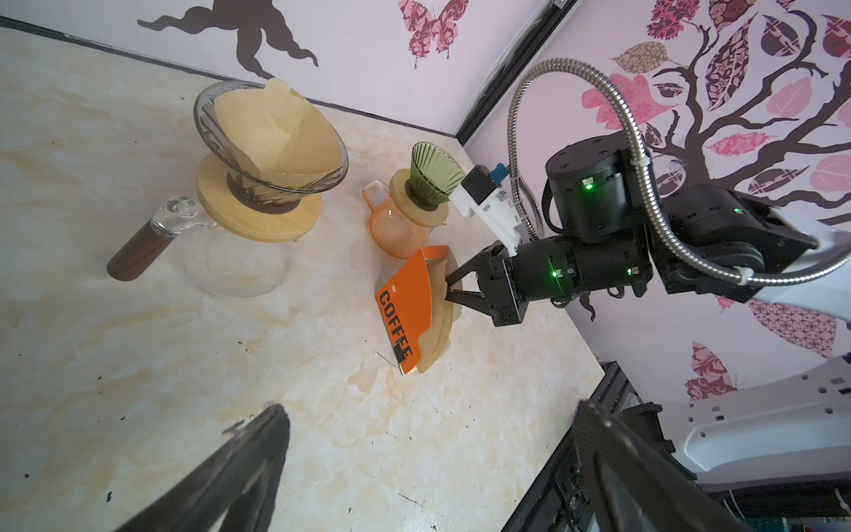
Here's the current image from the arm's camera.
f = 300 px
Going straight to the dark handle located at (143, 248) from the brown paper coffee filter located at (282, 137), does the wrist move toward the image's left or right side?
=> left
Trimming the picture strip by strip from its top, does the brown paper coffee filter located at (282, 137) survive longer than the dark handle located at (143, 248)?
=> no
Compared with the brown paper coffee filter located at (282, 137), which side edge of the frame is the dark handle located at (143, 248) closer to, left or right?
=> left
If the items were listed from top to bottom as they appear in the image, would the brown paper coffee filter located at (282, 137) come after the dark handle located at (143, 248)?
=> no
